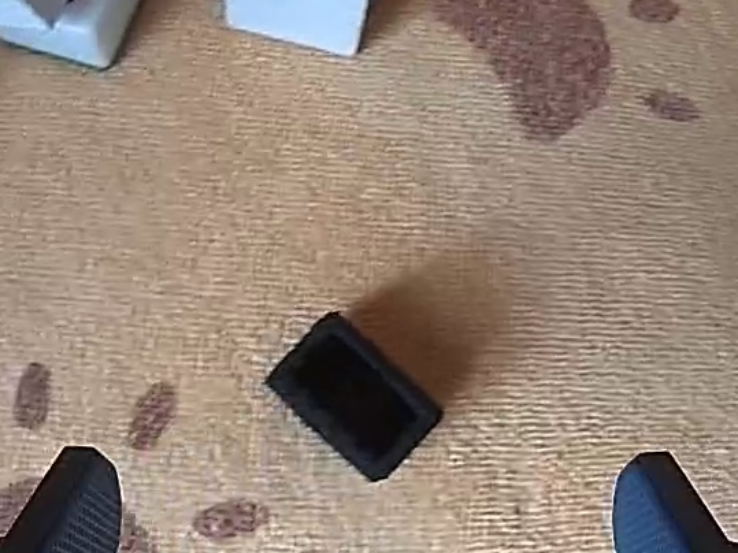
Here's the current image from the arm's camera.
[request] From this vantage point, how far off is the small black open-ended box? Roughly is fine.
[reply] around 0.15 meters
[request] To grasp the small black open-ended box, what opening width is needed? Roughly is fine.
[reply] around 0.02 meters
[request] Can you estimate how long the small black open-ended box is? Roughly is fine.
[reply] around 0.03 meters
